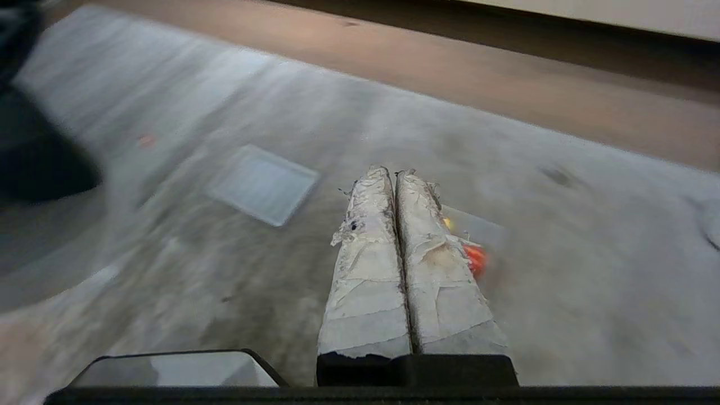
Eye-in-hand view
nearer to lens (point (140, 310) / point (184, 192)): point (140, 310)
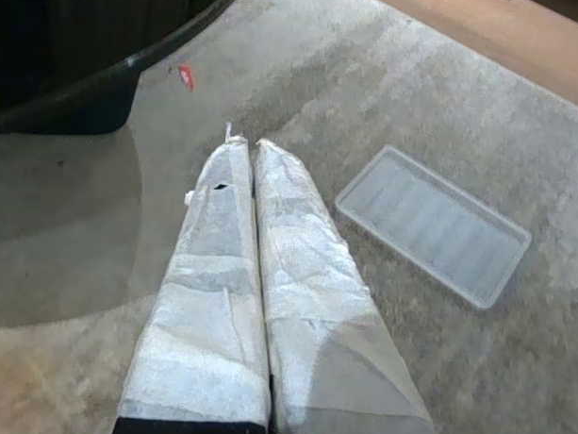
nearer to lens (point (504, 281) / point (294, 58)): point (504, 281)
